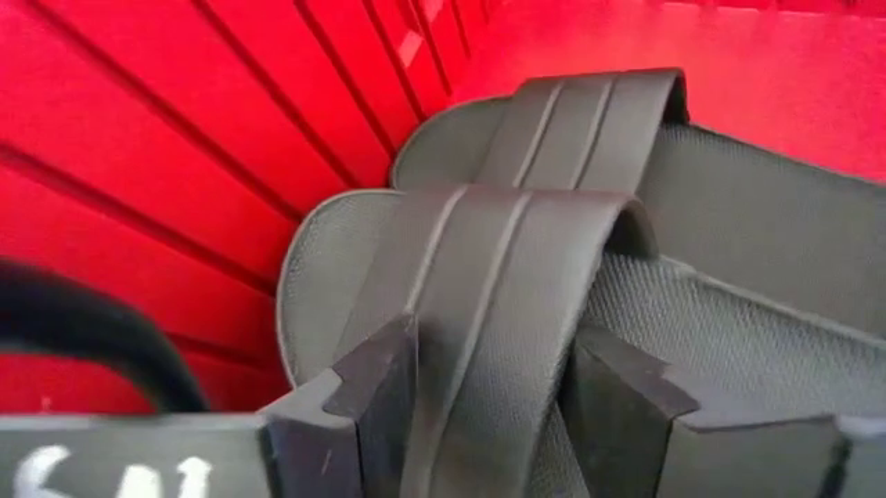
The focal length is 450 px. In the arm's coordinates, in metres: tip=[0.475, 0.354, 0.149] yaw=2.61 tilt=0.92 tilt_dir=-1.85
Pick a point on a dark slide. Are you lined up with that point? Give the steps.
Dark slide: pixel (483, 277)
Spot straight below the gripper: (487, 331)
Gap right in the picture ≈ 0.002 m
Gap up in the picture ≈ 0.009 m
Picture right, in the arm's axes = (cos(yaw), sin(yaw)) = (cos(2.61), sin(2.61)) = (-0.862, 0.507)
Picture up, in the arm's axes = (-sin(yaw), cos(yaw)) = (-0.507, -0.862)
Move = gap right * picture right + gap up * picture up = 0.002 * (-0.862, 0.507) + 0.009 * (-0.507, -0.862) = (-0.006, -0.007) m
New position = tip + move = (0.475, 0.354) + (-0.006, -0.007) = (0.469, 0.347) m
Length of the move = sqrt((-0.006)^2 + (-0.007)^2) = 0.009 m
Lined up (within 0.02 m)? 0.009 < 0.02, so yes
